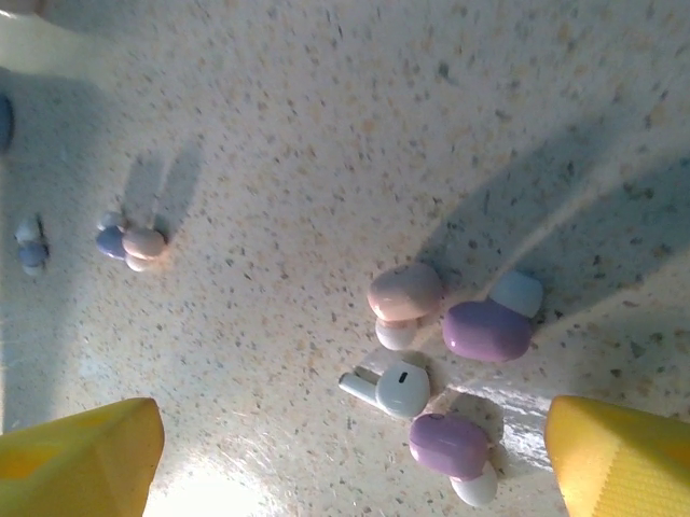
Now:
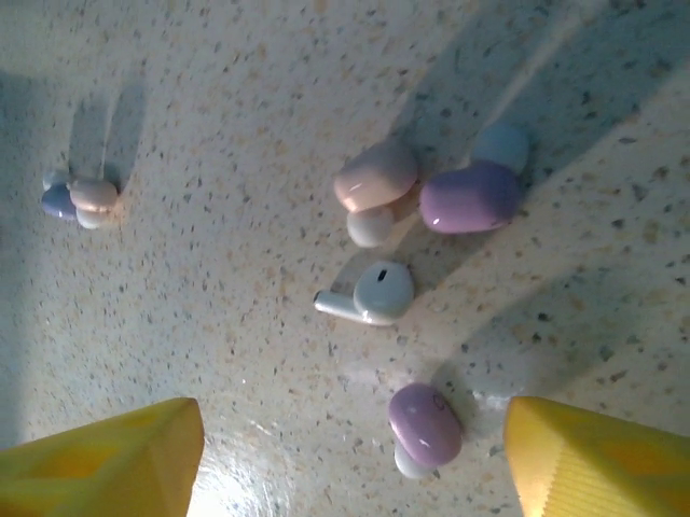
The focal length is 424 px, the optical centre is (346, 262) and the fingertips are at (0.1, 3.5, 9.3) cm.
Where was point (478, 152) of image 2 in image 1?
[496, 295]
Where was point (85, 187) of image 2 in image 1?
[137, 237]
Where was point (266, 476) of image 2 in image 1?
out of view
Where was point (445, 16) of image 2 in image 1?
[479, 162]
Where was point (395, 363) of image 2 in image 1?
[407, 448]
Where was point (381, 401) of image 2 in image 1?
[391, 478]
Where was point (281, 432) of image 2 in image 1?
[297, 486]
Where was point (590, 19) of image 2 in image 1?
[605, 196]
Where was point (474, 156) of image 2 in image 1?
[493, 297]
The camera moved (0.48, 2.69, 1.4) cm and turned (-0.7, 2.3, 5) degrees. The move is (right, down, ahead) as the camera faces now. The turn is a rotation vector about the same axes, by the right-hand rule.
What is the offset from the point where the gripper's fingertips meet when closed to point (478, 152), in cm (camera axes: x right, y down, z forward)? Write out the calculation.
Same point in image 1: (496, 295)
Lens distortion: small
With the camera's turn undone = (496, 295) rotated by (0.7, -2.3, -5) degrees = (479, 277)
Parallax in y = 277 - 152 = 125 px
Pixels from centre = 277 - 262 = 15 px
Depth = (focal length * move down - pixels from centre * move ahead) / parallax = (424 * 2.69 - 15 * 1.4) / 125 = (1140.56 - 21) / 125 = 1119.56 / 125 = 9.0 cm
Right of the camera = (x - centre x) * depth / focal length = (478 - 346) * 9.0 / 424 = 2.8 cm
Down from the camera = (y - centre y) * depth / focal length = (152 - 262) * 9.0 / 424 = -2.3 cm
Offset = (right, down, depth) - fingertips = (2.8, -2.3, 9.0) - (0.1, 3.5, 9.3) = (2.7, -5.8, -0.3) cm
Between the fingers? no
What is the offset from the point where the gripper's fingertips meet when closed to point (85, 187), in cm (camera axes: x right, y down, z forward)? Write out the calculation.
Same point in image 1: (137, 237)
Lens distortion: small
With the camera's turn undone = (137, 237) rotated by (0.7, -2.3, -5) degrees = (114, 251)
Parallax in y = 251 - 187 = 64 px
Pixels from centre = 251 - 262 = -11 px
Depth = (focal length * move down - pixels from centre * move ahead) / parallax = (424 * 2.69 - (-11) * 1.4) / 64 = (1140.56 - (-15.4)) / 64 = 1155.96 / 64 = 18.1 cm
Right of the camera ~ -11.3 cm
Down from the camera ~ -3.2 cm
Offset = (right, down, depth) - fingertips = (-11.3, -3.2, 18.1) - (0.1, 3.5, 9.3) = (-11.4, -6.7, 8.8) cm
Between the fingers? no
